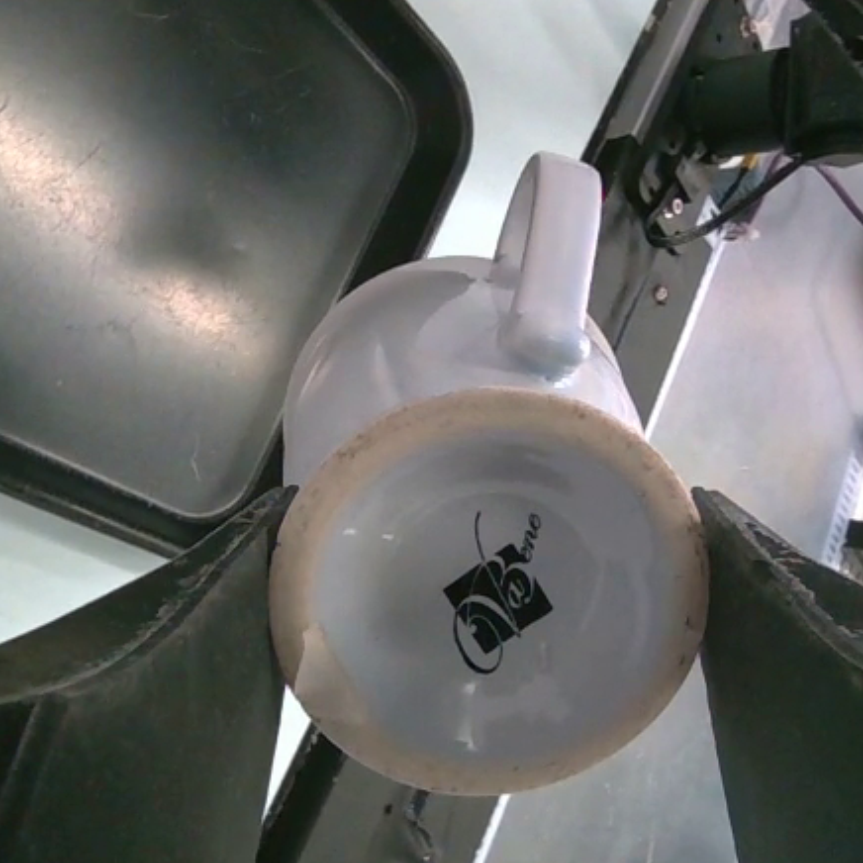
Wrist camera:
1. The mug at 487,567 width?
54 mm
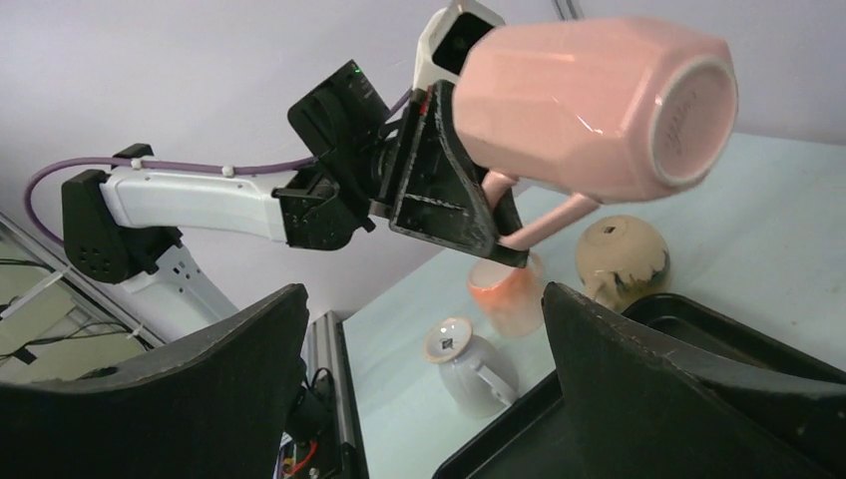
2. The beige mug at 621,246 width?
98 mm
